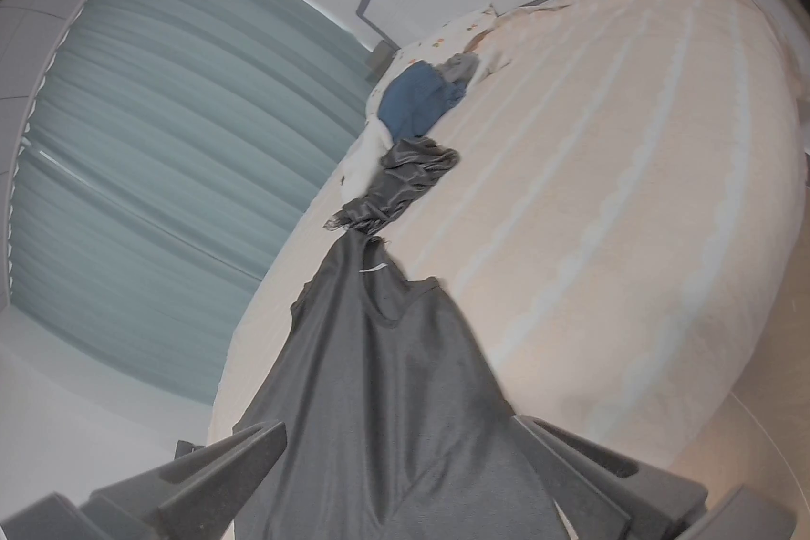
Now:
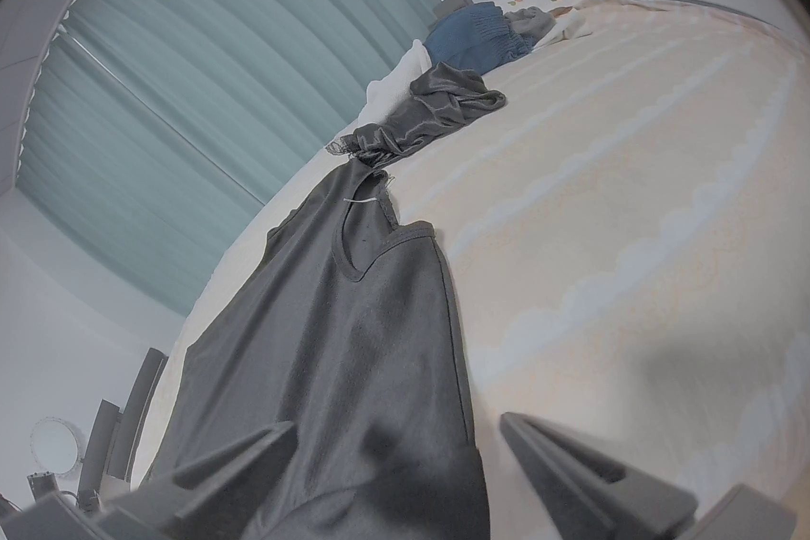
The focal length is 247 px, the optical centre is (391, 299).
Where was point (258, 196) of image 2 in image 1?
[252, 273]
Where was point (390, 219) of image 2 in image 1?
[401, 278]
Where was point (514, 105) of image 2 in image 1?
[467, 160]
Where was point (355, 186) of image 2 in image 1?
[359, 253]
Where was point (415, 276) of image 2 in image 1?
[436, 315]
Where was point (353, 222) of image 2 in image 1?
[370, 286]
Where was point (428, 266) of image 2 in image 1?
[443, 306]
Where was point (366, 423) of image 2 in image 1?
[436, 416]
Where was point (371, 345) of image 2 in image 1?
[423, 367]
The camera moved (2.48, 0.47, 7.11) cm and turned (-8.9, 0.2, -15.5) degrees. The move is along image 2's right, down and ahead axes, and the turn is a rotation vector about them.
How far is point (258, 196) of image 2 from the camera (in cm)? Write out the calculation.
Same point in image 1: (252, 273)
Lens distortion: too large to triangulate
Depth: about 150.8 cm
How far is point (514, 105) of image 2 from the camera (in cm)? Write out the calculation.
Same point in image 1: (467, 160)
Lens distortion: too large to triangulate
Depth: about 20.2 cm
